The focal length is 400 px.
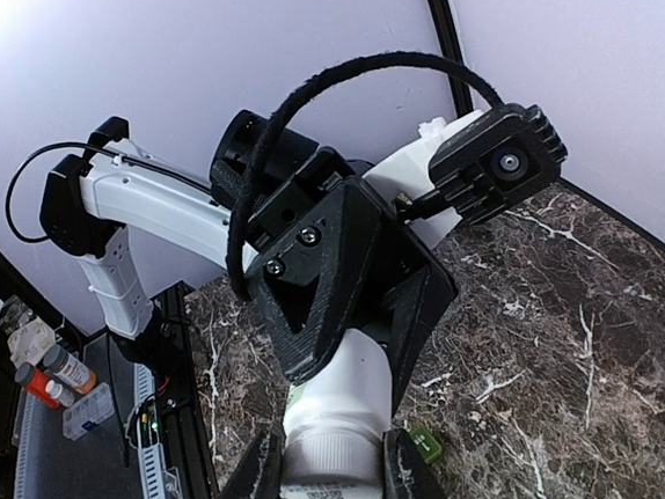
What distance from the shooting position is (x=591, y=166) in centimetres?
55.5

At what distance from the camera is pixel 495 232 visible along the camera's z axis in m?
0.60

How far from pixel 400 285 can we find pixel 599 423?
0.36m

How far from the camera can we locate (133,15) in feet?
1.67

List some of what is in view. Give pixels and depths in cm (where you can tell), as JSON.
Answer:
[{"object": "white bottle", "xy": [336, 453], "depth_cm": 8.2}, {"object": "green box", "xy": [424, 445]}]

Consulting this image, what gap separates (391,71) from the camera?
734mm

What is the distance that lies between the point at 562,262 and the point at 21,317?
4.090 feet

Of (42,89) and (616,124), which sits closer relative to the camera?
(616,124)

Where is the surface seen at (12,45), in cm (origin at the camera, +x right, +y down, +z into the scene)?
(-52.3, -33.2, 44.0)

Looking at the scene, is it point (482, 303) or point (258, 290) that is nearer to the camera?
point (258, 290)

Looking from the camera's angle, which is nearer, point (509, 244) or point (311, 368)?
point (311, 368)

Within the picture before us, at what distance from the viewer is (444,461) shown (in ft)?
1.27

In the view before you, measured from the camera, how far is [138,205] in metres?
0.30

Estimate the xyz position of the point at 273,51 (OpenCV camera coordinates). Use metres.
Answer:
(-0.102, -0.347, 0.632)

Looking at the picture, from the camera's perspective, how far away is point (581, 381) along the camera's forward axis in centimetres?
38.4

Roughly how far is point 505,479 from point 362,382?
0.36 metres

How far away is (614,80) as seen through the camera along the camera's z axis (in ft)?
1.38

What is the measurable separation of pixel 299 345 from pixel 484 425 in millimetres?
375
